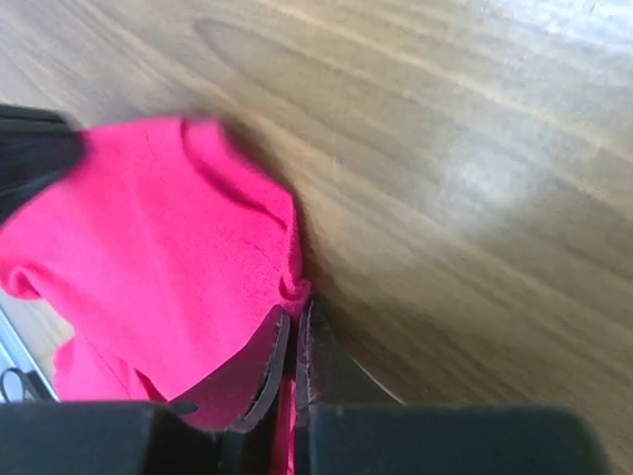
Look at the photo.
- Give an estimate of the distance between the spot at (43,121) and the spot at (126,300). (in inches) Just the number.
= 3.6
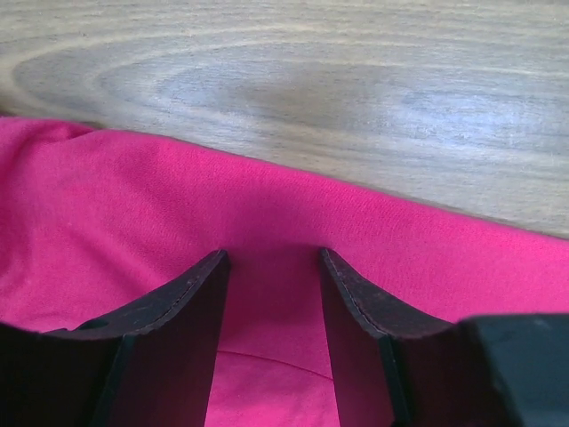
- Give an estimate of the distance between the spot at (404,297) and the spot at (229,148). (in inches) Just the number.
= 3.8
